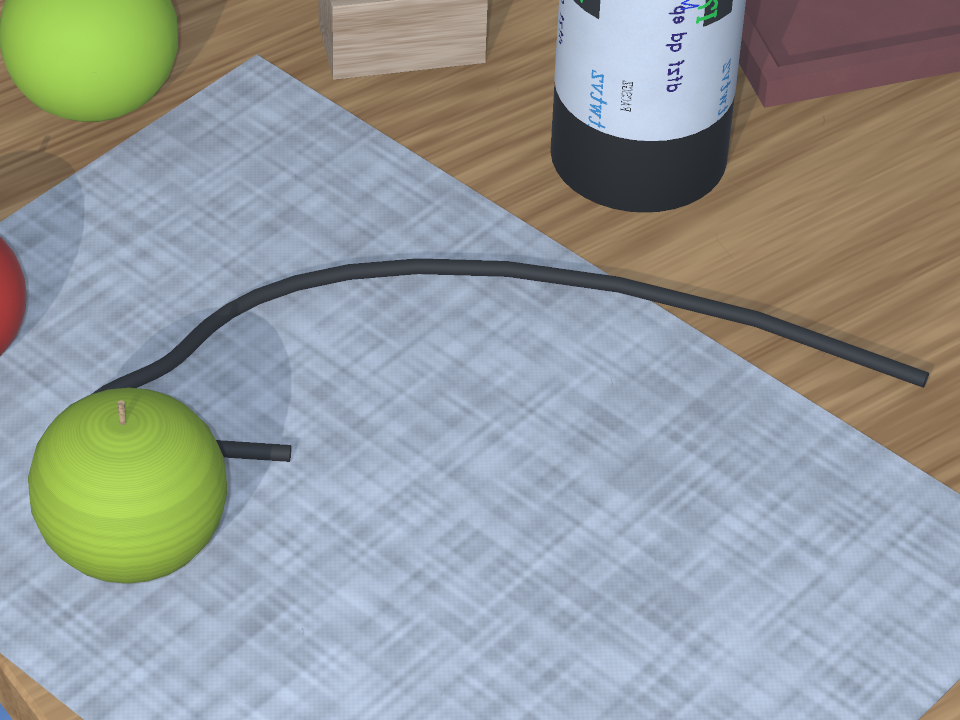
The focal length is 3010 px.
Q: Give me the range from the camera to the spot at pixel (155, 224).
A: 1.25 metres
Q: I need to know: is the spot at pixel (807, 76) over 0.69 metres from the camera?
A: yep
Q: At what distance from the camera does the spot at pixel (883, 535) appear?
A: 1.14 metres
